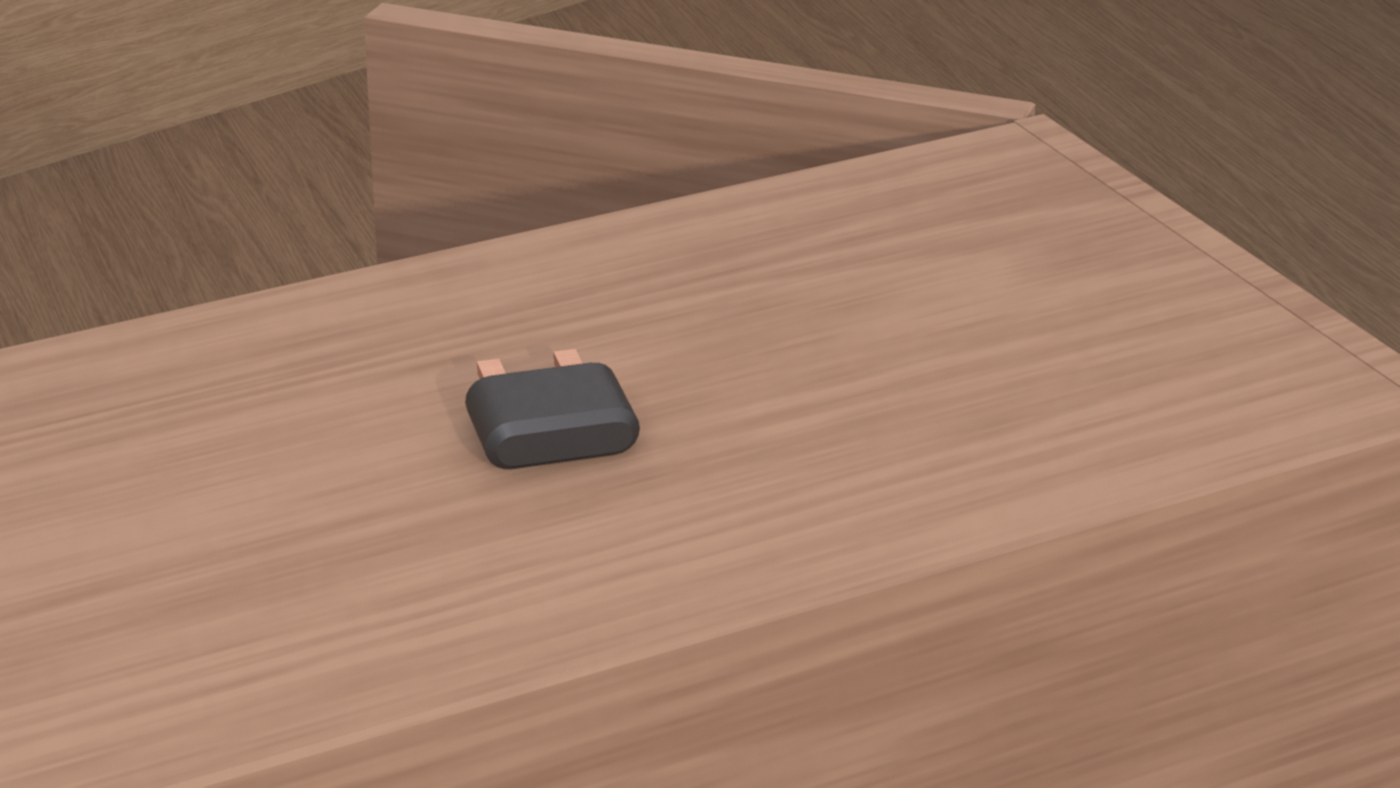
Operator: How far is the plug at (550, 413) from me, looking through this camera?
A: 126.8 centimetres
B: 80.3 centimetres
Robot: B
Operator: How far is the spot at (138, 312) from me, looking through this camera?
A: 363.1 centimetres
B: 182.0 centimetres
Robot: A
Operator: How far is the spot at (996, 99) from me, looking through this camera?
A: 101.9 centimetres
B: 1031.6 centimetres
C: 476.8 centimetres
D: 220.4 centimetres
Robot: A
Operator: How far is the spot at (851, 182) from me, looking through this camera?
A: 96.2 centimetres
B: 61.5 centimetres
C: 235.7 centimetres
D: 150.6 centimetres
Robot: A
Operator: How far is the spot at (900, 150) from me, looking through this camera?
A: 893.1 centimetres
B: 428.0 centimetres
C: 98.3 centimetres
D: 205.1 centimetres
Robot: C
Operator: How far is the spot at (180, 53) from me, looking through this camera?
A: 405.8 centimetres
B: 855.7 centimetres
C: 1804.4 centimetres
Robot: A
